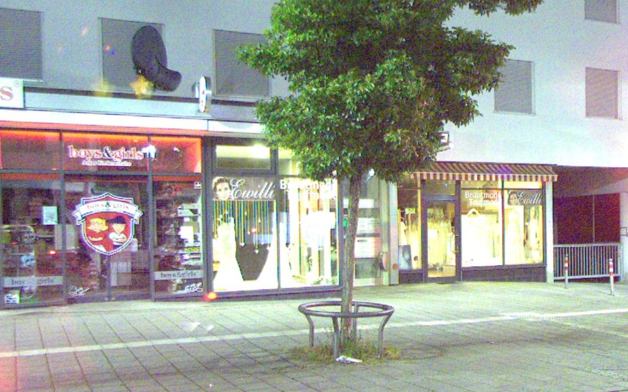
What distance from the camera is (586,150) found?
18.5 meters

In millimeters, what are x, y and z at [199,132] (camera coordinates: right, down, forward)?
(-2124, -1134, 12011)

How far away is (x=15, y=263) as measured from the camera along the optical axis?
1177cm

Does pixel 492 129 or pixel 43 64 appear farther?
pixel 492 129

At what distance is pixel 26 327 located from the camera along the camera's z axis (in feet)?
29.3

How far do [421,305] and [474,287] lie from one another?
12.5 ft

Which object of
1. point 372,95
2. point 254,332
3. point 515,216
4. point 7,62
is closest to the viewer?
point 372,95

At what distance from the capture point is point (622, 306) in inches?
469

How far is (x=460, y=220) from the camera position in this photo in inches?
761

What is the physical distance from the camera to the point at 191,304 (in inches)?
434

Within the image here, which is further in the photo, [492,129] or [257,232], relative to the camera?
[492,129]

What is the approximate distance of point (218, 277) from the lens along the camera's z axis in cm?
1274

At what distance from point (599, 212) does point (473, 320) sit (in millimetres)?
16067

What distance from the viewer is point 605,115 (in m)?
18.8

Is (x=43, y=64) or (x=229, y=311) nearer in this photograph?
(x=229, y=311)

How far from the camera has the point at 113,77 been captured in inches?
582

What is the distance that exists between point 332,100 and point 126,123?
6042mm

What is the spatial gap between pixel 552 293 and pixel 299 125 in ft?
31.2

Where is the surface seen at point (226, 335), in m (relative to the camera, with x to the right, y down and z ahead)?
(-1.16, 1.81, 8.40)

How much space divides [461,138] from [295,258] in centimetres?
571

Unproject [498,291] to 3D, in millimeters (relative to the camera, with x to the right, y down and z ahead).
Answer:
(4216, 2101, 13713)

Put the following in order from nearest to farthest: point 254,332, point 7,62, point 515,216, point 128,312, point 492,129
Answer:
point 254,332 → point 128,312 → point 7,62 → point 492,129 → point 515,216

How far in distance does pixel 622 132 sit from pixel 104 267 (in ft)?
51.7
